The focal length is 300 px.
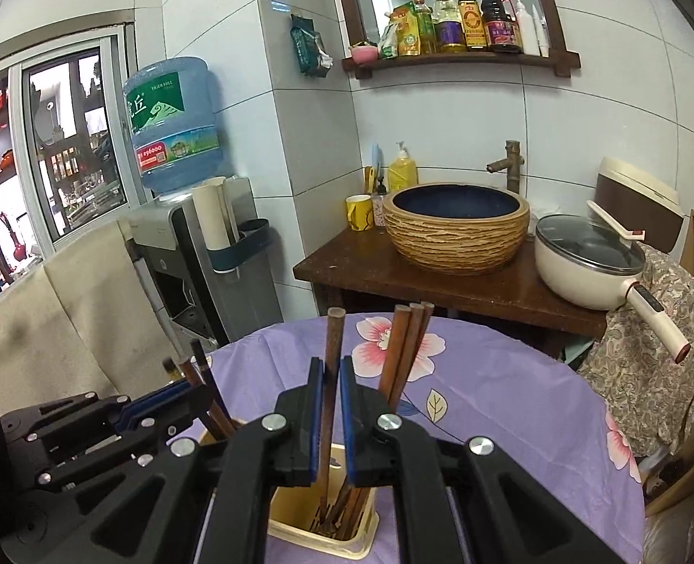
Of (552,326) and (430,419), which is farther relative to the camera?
(552,326)

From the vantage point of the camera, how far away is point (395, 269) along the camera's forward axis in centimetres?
71.4

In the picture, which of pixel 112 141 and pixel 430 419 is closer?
pixel 430 419

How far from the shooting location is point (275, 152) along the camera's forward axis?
2.353ft

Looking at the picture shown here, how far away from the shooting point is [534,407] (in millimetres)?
315

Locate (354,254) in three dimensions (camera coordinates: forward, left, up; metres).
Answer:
(0.823, -0.021, 0.076)

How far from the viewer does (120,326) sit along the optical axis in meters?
0.786

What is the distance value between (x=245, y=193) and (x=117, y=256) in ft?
1.585

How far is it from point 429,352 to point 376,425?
1.327 ft

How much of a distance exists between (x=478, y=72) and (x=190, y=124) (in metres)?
0.839

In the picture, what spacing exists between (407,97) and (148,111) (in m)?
0.777

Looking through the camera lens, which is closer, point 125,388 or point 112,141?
point 112,141

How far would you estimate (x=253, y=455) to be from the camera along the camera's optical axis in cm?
6.1

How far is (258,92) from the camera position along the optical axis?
2.088ft

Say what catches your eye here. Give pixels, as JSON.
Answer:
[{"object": "beige utensil holder", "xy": [328, 532]}]

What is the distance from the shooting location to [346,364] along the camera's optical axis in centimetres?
11.3

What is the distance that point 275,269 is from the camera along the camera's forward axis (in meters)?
0.948

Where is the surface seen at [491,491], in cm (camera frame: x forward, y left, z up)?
(5.1, -3.5, -4.9)
